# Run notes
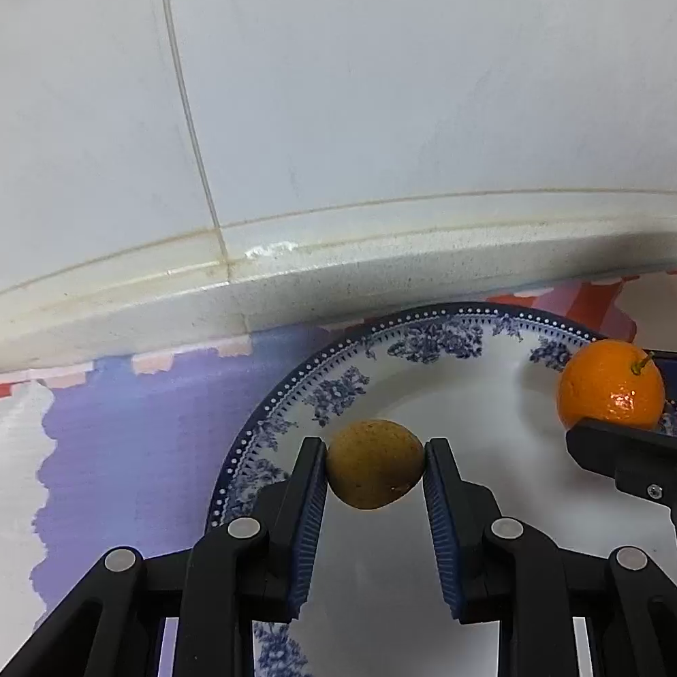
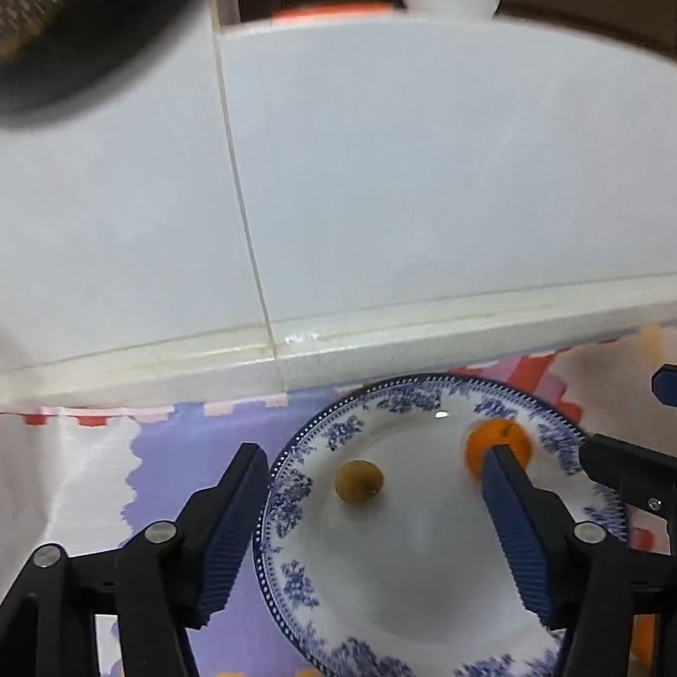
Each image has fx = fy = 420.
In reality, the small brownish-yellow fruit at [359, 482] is 2.8 cm wide.
